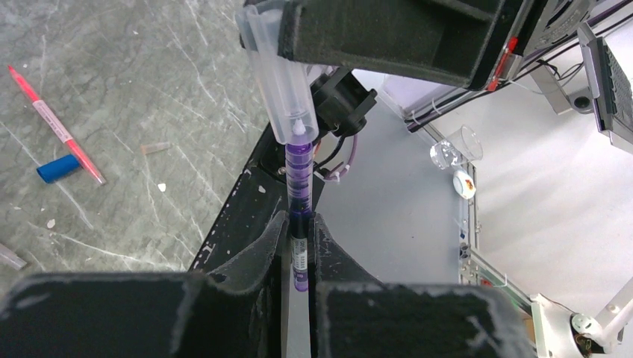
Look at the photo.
Query: How much distance separates the camera from pixel <90, 258>?
Result: about 0.306 metres
Query: Say how far pixel <586, 256> is from pixel <427, 301>.
Result: about 1.876 metres
Query: Find which of pixel <427, 301> and pixel <27, 146> lies farther from the camera.
Result: pixel <27, 146>
